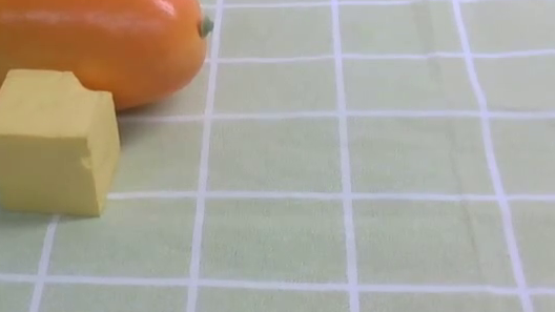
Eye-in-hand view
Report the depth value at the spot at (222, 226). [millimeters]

314

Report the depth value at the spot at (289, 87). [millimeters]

370

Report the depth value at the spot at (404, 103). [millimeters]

362

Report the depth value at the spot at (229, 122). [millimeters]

355

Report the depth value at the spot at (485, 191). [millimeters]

327

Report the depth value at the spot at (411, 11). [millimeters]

406

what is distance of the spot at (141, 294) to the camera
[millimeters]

292

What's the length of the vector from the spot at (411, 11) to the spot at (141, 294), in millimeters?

181

